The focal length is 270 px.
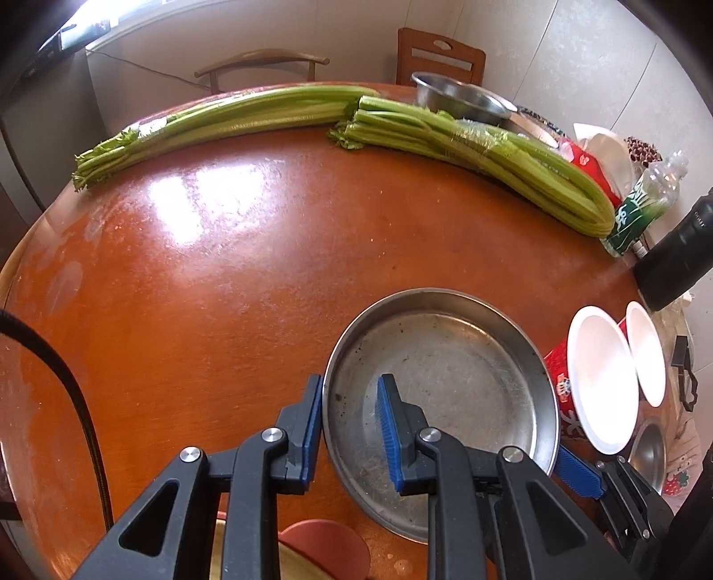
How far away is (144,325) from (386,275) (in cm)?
17.8

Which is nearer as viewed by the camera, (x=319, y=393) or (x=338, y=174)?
(x=319, y=393)

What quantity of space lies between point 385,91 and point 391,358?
50.8 centimetres

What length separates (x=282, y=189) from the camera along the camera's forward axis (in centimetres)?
22.1

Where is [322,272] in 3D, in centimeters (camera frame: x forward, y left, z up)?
(18.7, 2.2, 2.7)

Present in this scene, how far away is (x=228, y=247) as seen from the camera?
0.611ft

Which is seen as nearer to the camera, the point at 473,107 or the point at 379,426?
the point at 379,426

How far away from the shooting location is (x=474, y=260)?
0.707 ft

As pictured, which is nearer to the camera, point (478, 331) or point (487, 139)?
point (478, 331)

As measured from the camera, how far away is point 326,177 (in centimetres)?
23.5

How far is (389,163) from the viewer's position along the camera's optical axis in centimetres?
26.0

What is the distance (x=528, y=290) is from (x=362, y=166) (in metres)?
0.201

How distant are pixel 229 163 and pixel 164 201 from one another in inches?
3.05

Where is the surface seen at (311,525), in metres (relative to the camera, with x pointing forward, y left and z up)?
(0.095, 0.019, -0.096)

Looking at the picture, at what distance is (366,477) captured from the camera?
0.355 feet

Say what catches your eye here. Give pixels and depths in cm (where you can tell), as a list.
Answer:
- celery (481, 152): 24.7 cm
- steel plate (450, 384): 13.8 cm
- white bowls (597, 379)

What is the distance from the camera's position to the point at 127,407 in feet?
0.405

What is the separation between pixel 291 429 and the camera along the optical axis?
0.083 m
